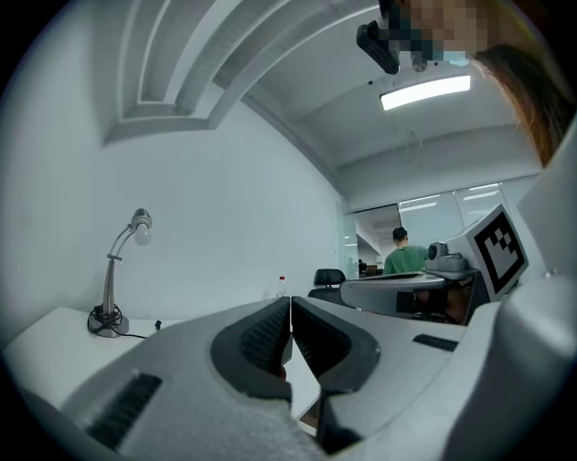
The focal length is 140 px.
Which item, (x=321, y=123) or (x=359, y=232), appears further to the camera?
(x=359, y=232)

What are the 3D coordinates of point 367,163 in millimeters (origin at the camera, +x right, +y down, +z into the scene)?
(1684, -1438, 2558)

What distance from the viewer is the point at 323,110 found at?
171.5cm

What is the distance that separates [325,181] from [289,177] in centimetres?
89.7

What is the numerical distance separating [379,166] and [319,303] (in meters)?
3.261

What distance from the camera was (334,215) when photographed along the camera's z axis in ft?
6.595

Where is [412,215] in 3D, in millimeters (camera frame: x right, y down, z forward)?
(2191, -260, 1939)

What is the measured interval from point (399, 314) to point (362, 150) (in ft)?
10.474

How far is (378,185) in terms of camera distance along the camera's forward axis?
94.07 inches

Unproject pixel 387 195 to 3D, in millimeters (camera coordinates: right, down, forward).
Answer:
(1880, -665, 2260)

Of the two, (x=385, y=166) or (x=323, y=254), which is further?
(x=385, y=166)

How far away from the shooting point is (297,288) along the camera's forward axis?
1.145m

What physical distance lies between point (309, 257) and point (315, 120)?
219.0 centimetres

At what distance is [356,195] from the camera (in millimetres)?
2642

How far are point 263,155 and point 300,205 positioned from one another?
0.578 m

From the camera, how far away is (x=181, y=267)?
54.2 cm

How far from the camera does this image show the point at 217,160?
0.749 m

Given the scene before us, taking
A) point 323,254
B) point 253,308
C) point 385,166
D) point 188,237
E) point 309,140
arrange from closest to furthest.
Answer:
point 253,308 → point 188,237 → point 323,254 → point 309,140 → point 385,166

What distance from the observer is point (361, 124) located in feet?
6.075

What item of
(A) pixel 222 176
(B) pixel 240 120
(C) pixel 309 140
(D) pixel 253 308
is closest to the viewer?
(D) pixel 253 308

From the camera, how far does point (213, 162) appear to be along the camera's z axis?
729mm

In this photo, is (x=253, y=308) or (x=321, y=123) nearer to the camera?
(x=253, y=308)

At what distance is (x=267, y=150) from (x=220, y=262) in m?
0.987
